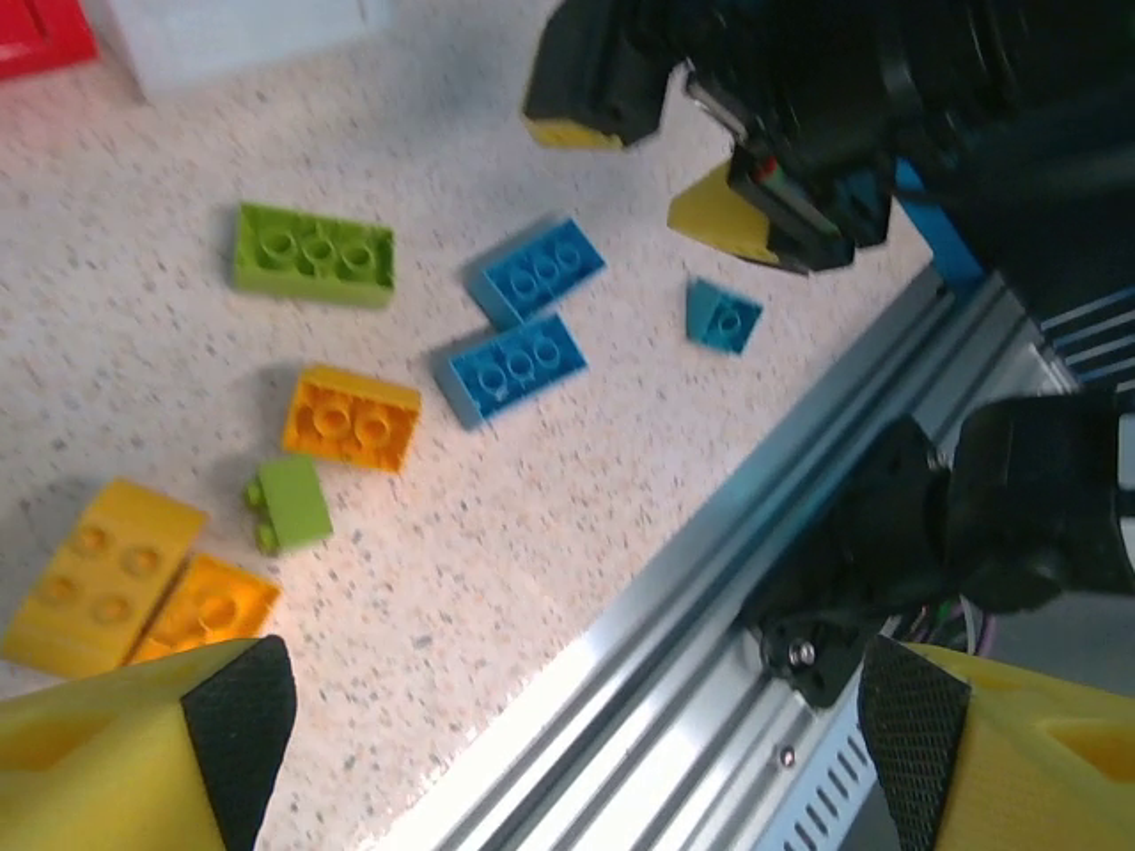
<question>Someone told to hand over the left one of the blue brick @ (499, 373) and the green brick @ (293, 256), as seen in this photo, gives the blue brick @ (499, 373). Was that wrong?
A) yes
B) no</question>
<answer>A) yes</answer>
<question>If you stood in front of the camera looking at it, would the green brick @ (293, 256) be on your right?
A) no
B) yes</question>
<answer>B) yes</answer>
